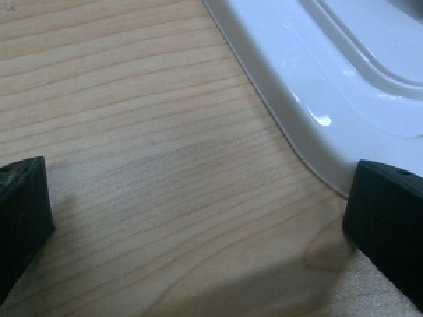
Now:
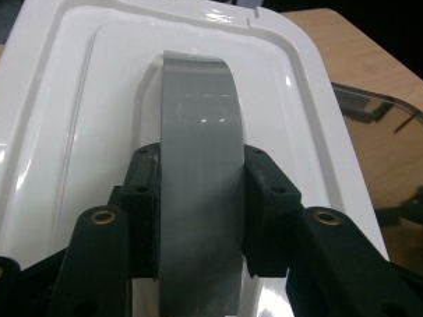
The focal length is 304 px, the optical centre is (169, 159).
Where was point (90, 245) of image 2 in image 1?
on the gripper
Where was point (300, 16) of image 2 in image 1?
out of view
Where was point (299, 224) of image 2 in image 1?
on the gripper
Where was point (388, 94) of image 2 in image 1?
out of view
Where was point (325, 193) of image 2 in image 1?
out of view
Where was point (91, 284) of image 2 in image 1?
on the gripper
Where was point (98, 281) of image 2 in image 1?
on the gripper
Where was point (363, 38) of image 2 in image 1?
out of view
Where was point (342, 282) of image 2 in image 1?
on the gripper
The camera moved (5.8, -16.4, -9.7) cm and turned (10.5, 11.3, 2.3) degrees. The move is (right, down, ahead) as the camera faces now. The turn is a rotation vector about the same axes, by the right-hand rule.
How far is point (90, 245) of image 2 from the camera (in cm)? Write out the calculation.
Same point in image 1: it moves with the camera, so can't triangulate
Depth by eye ≈ 6.3 cm
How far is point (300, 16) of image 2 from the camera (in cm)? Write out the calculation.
Same point in image 1: out of view, so can't triangulate
Depth by eye ≈ 59.4 cm
